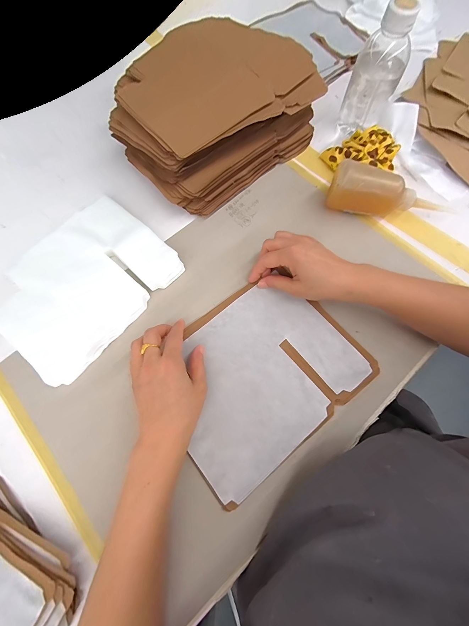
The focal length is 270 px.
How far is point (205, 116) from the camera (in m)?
0.369
